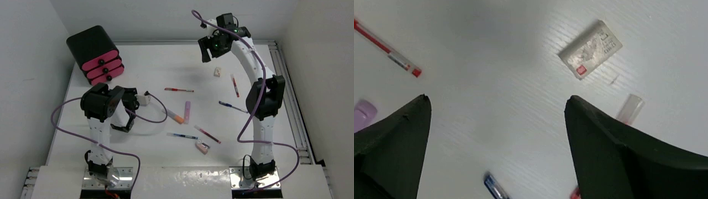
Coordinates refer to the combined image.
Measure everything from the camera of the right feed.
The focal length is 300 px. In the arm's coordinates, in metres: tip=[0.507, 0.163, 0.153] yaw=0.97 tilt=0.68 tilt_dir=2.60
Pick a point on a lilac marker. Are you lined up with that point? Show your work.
Lilac marker: at (354, 119)
Where the gripper would land if lowered straight down: (506, 50)
Gap right in the picture ≈ -0.163 m
Gap up in the picture ≈ -0.073 m
Picture right, in the arm's axes = (cos(yaw), sin(yaw)) = (cos(0.97), sin(0.97)) = (0.565, 0.825)
Picture up, in the arm's axes = (-sin(yaw), cos(yaw)) = (-0.825, 0.565)
Move = gap right · picture right + gap up · picture up = -0.163 · (0.565, 0.825) + (-0.073) · (-0.825, 0.565) = (-0.032, -0.176) m
Goal = tip + move = (0.507, 0.163) + (-0.032, -0.176) = (0.475, -0.013) m
Length of the move = √((-0.032)² + (-0.176)²) = 0.179 m
Lined up (within 0.02 m)? 0.179 ≥ 0.02, so no
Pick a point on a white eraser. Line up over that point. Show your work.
White eraser: at (591, 49)
Where the gripper would land if lowered straight down: (506, 50)
Gap right in the picture ≈ 0.083 m
Gap up in the picture ≈ 0.004 m
Picture right, in the arm's axes = (cos(yaw), sin(yaw)) = (cos(0.97), sin(0.97)) = (0.565, 0.825)
Picture up, in the arm's axes = (-sin(yaw), cos(yaw)) = (-0.825, 0.565)
Move = gap right · picture right + gap up · picture up = 0.083 · (0.565, 0.825) + 0.004 · (-0.825, 0.565) = (0.044, 0.071) m
Goal = tip + move = (0.507, 0.163) + (0.044, 0.071) = (0.551, 0.234) m
Length of the move = √(0.044² + 0.071²) = 0.084 m
Lined up to begin with (within 0.02 m)? 0.084 ≥ 0.02, so no
